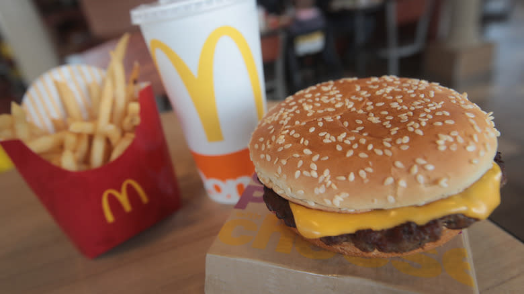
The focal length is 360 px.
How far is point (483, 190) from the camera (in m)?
0.142
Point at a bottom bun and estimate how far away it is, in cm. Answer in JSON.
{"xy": [376, 253], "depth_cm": 15.7}
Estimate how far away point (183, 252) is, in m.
0.201
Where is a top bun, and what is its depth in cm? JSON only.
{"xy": [373, 144], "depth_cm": 14.7}
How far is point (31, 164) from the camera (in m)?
0.177
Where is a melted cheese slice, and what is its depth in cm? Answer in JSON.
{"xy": [394, 217], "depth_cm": 14.3}
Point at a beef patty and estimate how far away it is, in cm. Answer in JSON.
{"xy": [384, 237], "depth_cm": 14.5}
